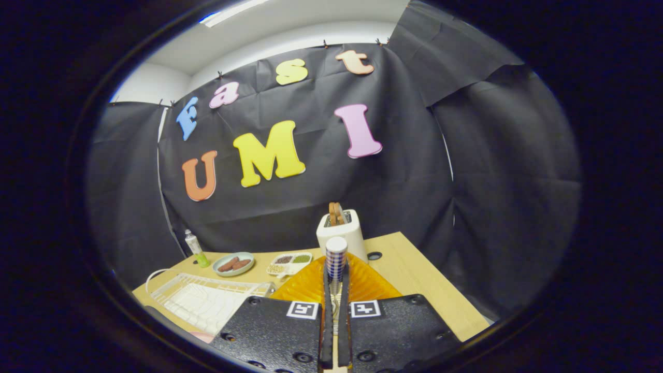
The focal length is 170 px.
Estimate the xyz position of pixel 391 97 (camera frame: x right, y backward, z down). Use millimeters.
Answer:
(291, -708, -559)

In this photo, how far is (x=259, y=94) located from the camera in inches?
28.54

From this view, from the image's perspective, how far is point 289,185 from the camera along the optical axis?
757 mm

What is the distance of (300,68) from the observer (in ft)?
2.348

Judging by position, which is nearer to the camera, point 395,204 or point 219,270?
point 219,270

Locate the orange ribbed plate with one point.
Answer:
(309, 285)

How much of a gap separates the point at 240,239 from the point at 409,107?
1194 mm

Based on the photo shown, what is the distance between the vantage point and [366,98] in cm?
71.7

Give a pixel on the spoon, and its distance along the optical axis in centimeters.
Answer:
(336, 257), 9.8 centimeters

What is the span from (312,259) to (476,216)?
30.13 inches

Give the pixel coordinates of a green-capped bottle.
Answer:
(196, 249)

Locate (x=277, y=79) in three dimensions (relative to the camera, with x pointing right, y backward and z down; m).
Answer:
(-0.345, -0.719, -0.757)

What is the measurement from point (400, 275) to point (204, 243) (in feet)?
3.536

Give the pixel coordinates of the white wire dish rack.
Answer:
[202,299]

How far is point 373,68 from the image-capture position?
694 mm

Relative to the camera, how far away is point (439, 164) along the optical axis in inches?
27.99

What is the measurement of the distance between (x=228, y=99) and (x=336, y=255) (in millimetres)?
1139

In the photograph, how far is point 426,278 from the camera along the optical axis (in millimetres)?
299

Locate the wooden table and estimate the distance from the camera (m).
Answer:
[414,280], 0.311 m

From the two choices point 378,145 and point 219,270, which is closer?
point 219,270

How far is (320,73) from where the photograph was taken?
722 mm

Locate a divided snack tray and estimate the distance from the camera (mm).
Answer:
(289,263), 541 mm

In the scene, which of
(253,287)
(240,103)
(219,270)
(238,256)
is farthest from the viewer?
(240,103)
